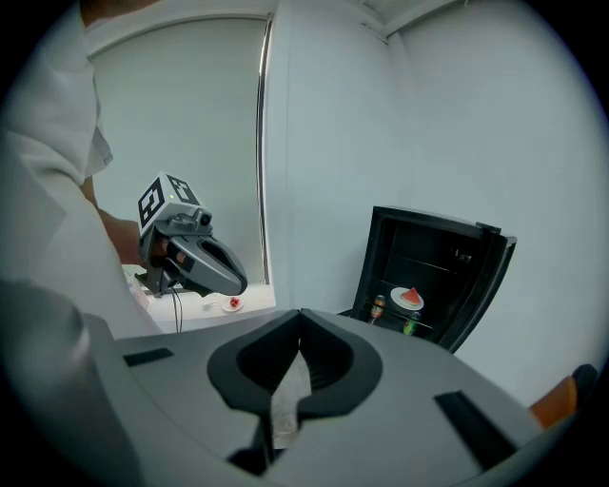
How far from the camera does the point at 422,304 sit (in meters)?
0.461

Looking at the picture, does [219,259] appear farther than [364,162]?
No

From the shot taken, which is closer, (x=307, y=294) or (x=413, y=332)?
(x=413, y=332)

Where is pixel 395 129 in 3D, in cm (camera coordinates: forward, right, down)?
(80.4, 67.3, -83.6)

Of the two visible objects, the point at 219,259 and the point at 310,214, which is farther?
the point at 310,214

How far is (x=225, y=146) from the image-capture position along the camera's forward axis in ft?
2.170

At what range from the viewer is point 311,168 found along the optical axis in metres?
0.723

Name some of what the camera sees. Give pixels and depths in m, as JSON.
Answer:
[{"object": "small dish", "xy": [234, 303], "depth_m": 0.894}]

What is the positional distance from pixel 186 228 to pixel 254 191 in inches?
27.97

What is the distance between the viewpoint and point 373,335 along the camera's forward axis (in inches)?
2.58

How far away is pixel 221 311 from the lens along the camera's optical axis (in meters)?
0.827

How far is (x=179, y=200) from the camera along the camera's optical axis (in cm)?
14.2

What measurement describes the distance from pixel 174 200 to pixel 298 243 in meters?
0.707

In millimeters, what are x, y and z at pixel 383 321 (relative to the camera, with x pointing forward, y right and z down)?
(708, 455, 458)

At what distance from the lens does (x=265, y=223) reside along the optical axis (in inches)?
31.13

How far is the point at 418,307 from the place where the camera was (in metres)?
0.462

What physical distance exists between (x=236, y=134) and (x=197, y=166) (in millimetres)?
285

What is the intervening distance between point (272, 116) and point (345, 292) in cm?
125.3
